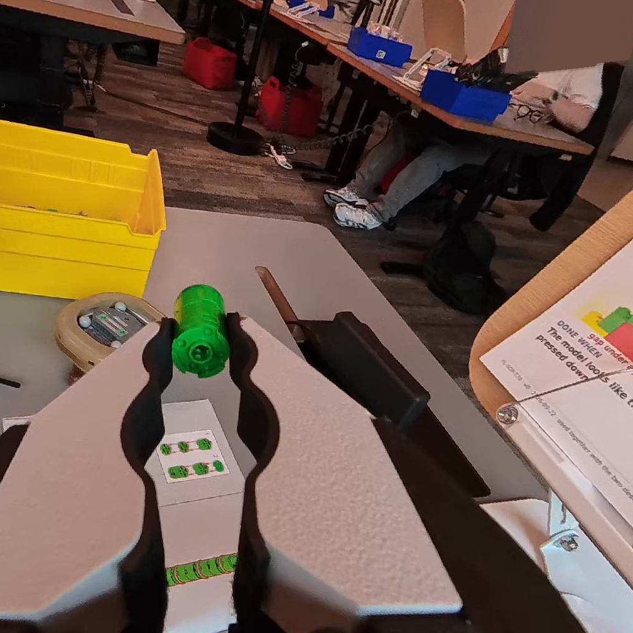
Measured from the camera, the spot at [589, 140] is 275 cm away.
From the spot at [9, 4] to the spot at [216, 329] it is 165 cm.
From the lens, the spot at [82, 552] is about 6 cm away.
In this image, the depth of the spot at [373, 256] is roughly 271 cm.
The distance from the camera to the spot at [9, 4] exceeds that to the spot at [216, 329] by 117 cm.
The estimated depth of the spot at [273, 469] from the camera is 8 cm.
